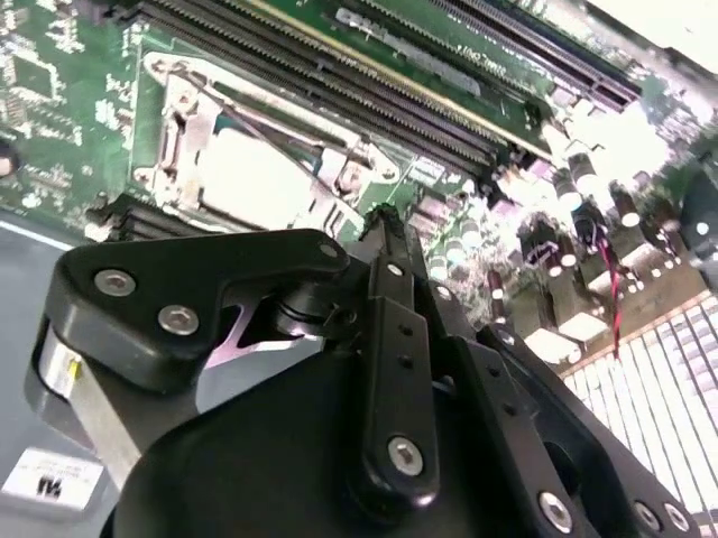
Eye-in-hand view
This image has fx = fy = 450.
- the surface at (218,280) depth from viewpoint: 3 inches
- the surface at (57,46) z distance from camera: 6 inches
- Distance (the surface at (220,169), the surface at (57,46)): 3 inches
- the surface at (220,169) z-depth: 7 inches
